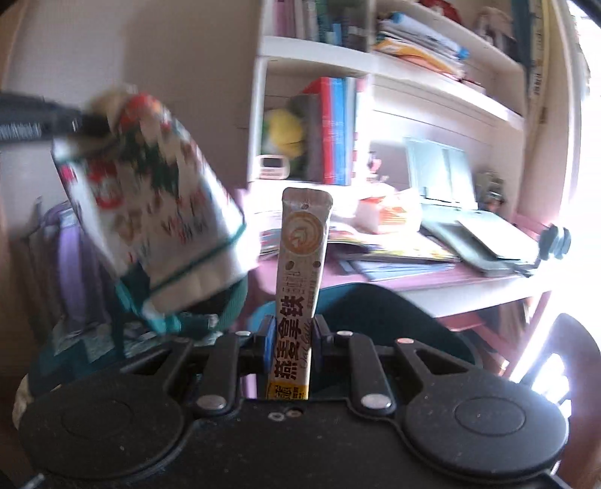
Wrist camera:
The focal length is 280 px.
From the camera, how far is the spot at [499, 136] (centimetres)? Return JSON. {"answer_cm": 93}
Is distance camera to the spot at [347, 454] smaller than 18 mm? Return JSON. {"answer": false}
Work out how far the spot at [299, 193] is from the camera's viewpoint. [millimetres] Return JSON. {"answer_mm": 133}
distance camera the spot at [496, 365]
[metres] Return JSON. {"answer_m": 1.03}
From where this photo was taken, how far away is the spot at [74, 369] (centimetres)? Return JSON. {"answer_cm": 55}
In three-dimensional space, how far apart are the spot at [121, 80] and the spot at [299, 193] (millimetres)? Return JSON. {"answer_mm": 925}
